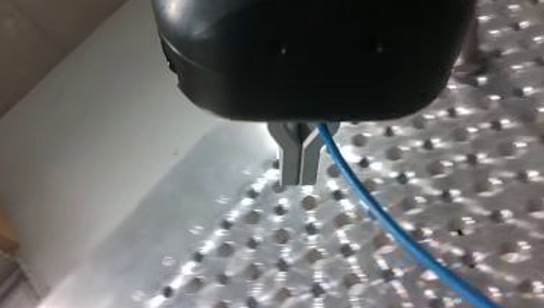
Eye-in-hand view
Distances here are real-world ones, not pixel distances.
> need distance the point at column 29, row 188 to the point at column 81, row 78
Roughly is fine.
0.6 m
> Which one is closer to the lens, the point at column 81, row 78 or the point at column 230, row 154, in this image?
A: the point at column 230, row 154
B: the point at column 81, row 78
A
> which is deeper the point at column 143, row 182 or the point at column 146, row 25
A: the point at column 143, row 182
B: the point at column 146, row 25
B
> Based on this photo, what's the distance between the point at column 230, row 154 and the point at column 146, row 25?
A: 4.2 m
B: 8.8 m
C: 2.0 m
C
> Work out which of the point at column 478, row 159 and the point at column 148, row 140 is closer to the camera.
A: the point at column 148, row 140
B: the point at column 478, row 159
B
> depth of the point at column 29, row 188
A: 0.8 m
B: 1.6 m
B
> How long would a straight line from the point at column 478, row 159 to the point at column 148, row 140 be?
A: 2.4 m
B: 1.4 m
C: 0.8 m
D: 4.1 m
B
